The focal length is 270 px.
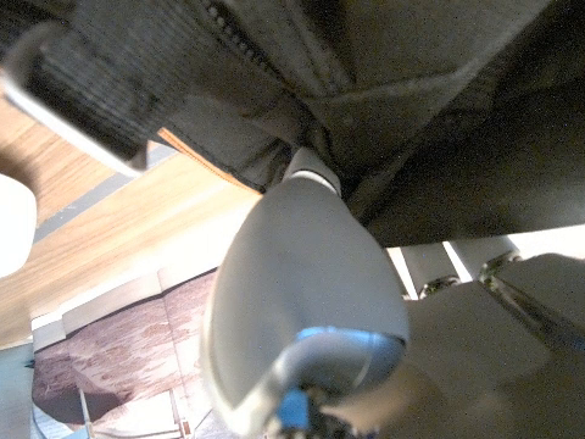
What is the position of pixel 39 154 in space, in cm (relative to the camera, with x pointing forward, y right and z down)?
(20.6, -16.9, -4.0)

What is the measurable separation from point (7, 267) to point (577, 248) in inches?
21.32

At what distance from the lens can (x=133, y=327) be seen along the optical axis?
484 millimetres

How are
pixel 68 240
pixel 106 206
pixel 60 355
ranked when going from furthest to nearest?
pixel 60 355, pixel 68 240, pixel 106 206

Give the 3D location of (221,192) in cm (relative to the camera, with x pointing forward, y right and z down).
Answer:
(35.3, -8.7, -3.1)

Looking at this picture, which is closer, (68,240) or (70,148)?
(70,148)

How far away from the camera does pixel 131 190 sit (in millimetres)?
284

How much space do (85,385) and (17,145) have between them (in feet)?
1.580

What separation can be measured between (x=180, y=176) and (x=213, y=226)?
17.2 cm

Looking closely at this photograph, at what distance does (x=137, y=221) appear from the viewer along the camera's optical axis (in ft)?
1.143

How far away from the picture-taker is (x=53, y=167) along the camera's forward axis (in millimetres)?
221

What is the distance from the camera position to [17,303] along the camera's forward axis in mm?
465

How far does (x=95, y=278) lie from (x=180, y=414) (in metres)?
0.251

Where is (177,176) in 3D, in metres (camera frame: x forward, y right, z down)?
(0.287, -0.112, -0.039)

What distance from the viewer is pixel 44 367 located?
0.572 m

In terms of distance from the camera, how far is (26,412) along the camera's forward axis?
635 millimetres

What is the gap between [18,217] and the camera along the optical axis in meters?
0.233

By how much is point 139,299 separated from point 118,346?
7.8cm

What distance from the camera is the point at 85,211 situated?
29.0cm

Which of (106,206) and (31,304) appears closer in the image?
(106,206)

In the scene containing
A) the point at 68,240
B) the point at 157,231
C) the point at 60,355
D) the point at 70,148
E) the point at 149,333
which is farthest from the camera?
the point at 60,355

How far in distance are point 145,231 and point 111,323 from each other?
0.225 meters
